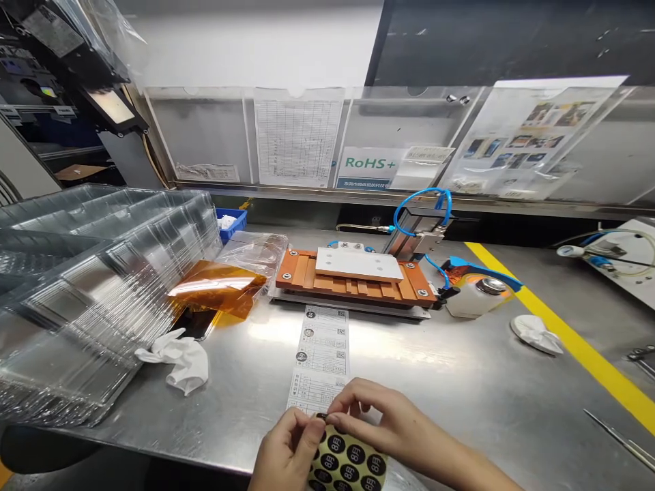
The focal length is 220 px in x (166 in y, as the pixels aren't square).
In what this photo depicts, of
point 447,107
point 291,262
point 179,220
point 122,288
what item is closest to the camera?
point 122,288

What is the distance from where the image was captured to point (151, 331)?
305 millimetres

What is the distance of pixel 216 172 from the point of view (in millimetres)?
613

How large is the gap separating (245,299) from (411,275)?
1.189 feet

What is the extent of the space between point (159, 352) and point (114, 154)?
0.79 m

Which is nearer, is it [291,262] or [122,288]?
[122,288]

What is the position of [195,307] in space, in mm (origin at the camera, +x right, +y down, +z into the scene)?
(-266, 166, 393)

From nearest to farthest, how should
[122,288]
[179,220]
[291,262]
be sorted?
[122,288] < [179,220] < [291,262]

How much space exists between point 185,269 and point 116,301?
6.37 inches

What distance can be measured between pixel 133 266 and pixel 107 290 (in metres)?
0.05

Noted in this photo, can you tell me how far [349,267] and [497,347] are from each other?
0.34m

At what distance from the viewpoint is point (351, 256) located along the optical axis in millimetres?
488

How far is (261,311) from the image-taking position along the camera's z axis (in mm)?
447

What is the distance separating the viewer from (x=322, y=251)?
0.49 m

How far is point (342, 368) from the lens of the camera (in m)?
0.38

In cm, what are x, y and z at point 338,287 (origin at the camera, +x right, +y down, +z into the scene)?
(1.9, 11.1, 43.7)

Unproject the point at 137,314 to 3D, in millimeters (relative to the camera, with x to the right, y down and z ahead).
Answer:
(-285, 139, 275)

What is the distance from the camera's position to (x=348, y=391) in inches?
10.61

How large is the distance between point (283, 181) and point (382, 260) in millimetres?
421

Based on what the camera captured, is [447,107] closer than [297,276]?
No

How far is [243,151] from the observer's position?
1.877 feet

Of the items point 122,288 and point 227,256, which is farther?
point 227,256

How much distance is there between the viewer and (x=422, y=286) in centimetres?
47.0
